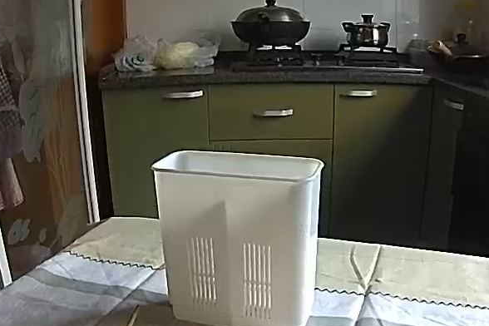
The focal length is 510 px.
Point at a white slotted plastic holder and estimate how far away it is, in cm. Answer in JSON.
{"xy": [237, 214], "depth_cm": 43.0}
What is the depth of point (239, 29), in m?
1.969
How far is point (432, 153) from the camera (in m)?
1.884
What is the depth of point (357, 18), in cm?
221.8
